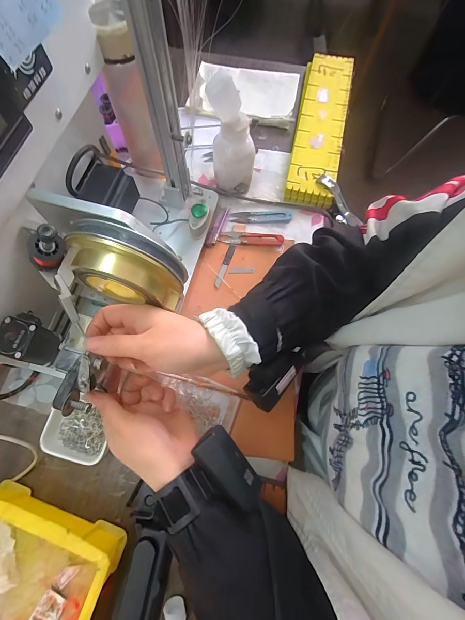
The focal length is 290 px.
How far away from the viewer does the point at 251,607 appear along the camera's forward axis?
0.22m

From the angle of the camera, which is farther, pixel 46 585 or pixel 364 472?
pixel 46 585

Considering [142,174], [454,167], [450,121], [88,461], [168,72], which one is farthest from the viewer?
[454,167]

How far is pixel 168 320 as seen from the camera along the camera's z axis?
26.8 cm

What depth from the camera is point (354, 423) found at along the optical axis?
10.16 inches

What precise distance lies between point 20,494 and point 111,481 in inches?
4.26

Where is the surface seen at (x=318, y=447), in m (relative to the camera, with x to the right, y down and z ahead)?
(0.107, 0.175, 0.379)

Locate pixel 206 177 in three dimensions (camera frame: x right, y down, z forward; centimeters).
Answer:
(-5.0, -24.2, 51.5)

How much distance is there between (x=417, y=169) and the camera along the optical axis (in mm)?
1261

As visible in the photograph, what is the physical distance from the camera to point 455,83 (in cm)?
88.4

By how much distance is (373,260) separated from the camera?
11.05 inches

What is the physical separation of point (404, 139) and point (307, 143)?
3.462ft

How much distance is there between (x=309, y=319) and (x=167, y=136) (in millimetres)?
281

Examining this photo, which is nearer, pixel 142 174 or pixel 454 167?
pixel 142 174

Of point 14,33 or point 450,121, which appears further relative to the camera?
point 450,121

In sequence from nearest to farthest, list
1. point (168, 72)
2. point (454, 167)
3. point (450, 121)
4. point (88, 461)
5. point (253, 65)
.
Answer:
point (168, 72)
point (88, 461)
point (253, 65)
point (450, 121)
point (454, 167)

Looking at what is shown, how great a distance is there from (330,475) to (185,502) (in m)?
0.14

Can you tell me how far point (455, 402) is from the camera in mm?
202

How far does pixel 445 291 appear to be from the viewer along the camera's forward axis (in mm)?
212

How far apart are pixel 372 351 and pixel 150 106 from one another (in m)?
0.34

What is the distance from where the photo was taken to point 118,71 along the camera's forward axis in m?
0.33

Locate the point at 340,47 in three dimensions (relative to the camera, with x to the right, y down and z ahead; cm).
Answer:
(62.2, -154.5, 169.1)

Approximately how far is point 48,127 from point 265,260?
318mm
